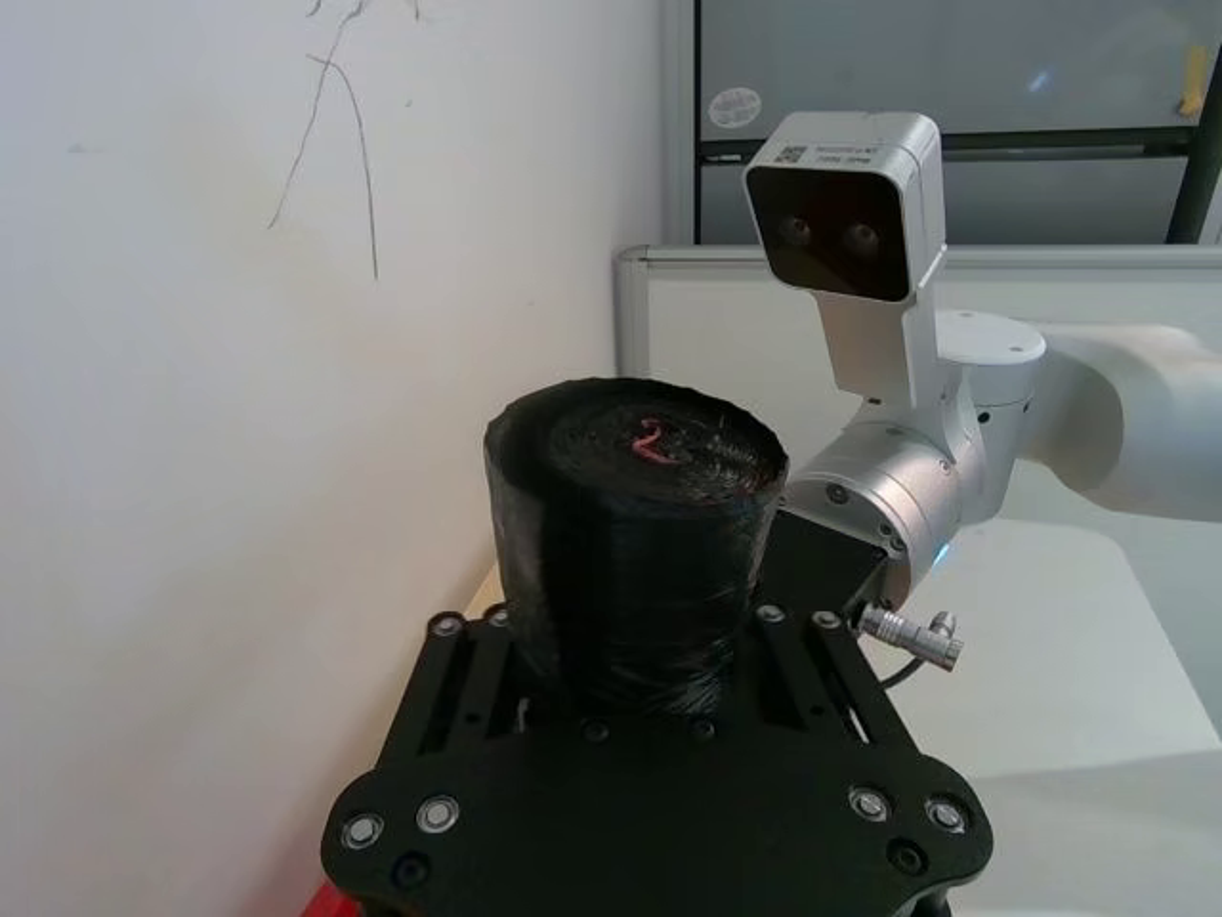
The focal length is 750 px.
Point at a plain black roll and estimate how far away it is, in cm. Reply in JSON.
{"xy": [634, 488], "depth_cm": 11.0}
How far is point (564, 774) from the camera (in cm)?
11.1
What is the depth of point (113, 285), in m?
0.268
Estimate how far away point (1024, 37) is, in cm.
96.9
